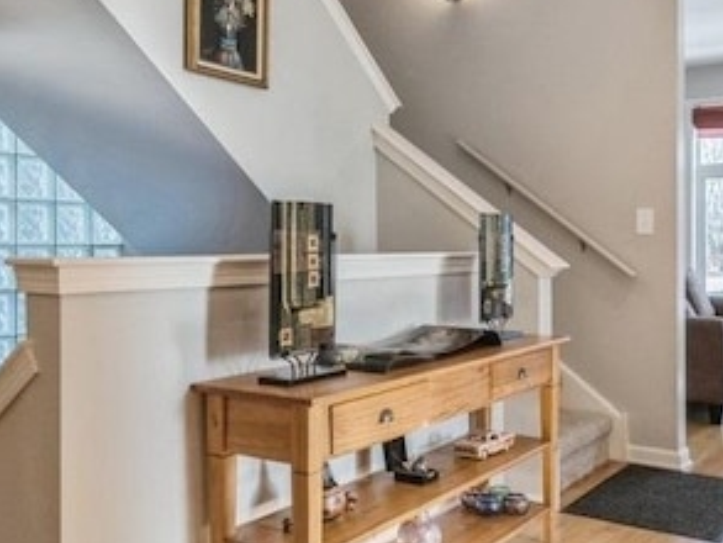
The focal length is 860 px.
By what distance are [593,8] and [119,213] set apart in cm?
244

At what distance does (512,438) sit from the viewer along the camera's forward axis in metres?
3.05

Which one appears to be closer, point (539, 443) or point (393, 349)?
point (393, 349)

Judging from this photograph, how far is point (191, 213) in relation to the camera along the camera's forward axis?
12.0ft

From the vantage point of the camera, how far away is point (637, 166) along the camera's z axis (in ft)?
13.1

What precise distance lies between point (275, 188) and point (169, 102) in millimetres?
559

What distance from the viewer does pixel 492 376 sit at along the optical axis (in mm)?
2726

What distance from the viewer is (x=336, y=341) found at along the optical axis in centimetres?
259

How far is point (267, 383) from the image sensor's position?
6.68 feet

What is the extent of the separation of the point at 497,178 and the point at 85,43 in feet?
7.41

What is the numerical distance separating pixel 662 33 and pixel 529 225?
110 cm

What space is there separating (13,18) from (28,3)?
0.14 m

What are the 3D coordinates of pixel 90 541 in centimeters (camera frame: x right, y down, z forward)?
(-58, 58, 185)

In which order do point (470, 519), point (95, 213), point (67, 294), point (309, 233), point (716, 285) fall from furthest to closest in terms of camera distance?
point (716, 285), point (95, 213), point (470, 519), point (309, 233), point (67, 294)

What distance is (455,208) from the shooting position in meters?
3.75

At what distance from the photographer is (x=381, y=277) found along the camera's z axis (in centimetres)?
287

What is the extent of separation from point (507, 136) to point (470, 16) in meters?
0.67

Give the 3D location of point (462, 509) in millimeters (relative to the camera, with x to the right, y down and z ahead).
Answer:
(344, 810, 2947)

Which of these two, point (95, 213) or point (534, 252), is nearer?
point (534, 252)

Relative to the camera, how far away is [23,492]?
1.89m

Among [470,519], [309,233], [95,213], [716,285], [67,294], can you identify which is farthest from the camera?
[716,285]

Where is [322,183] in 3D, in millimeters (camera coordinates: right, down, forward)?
(-167, -371, 3617)

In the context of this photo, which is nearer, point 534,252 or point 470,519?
point 470,519
